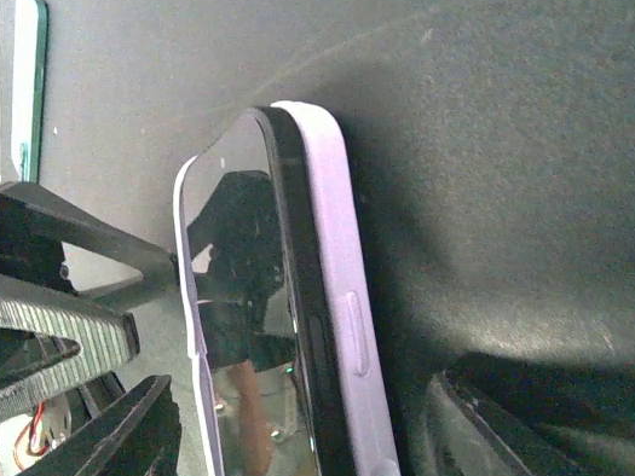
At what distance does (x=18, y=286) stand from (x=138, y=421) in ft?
0.28

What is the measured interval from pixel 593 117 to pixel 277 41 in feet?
0.28

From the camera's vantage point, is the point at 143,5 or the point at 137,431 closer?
the point at 137,431

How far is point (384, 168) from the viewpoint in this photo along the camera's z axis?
4.19 inches

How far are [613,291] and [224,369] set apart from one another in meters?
0.09

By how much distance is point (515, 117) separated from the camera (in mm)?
84

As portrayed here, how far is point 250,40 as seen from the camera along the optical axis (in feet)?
0.46

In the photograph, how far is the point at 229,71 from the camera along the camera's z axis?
0.494 feet

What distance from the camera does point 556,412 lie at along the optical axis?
8.2cm

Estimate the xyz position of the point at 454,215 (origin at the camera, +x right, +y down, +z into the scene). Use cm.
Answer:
(2.7, -0.4, 9.4)

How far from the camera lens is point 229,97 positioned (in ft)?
0.50

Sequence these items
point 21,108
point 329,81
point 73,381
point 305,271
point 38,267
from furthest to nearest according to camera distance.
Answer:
point 21,108, point 38,267, point 73,381, point 329,81, point 305,271

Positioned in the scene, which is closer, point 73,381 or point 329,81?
point 329,81

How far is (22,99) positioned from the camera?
0.37m

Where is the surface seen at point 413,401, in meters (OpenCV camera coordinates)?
(0.021, 0.036, 0.105)

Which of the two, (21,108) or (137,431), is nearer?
(137,431)

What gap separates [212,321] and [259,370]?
0.03m

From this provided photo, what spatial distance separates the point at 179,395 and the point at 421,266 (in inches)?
5.36

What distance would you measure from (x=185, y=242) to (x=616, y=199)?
108 mm

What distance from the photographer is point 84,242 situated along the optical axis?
0.18 meters

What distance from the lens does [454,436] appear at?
0.271 feet

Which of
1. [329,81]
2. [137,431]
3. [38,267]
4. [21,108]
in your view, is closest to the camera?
[137,431]

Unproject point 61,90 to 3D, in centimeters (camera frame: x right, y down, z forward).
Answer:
(-17.1, -9.9, 30.3)
